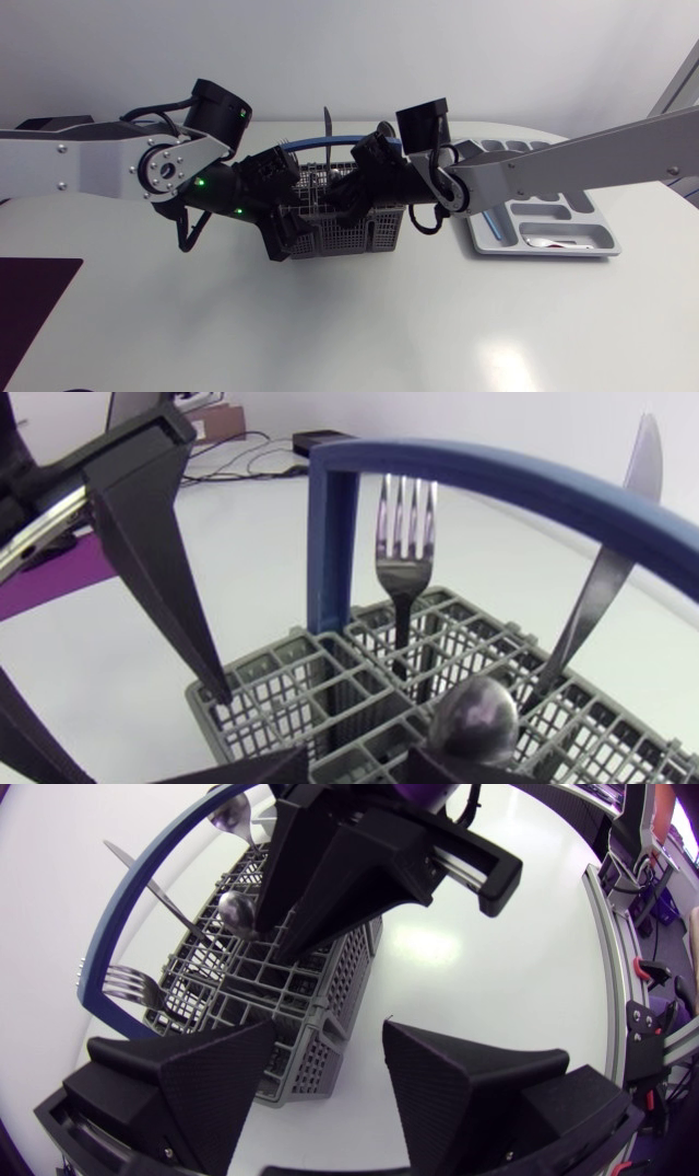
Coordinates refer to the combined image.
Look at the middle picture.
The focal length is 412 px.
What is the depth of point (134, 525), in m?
0.101
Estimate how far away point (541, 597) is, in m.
0.453
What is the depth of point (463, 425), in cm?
68.5
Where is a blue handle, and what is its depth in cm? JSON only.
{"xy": [329, 560], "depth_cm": 16.4}
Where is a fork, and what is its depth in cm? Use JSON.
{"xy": [404, 522], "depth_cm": 15.6}
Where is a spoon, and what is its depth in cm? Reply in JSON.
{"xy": [474, 721], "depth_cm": 9.9}
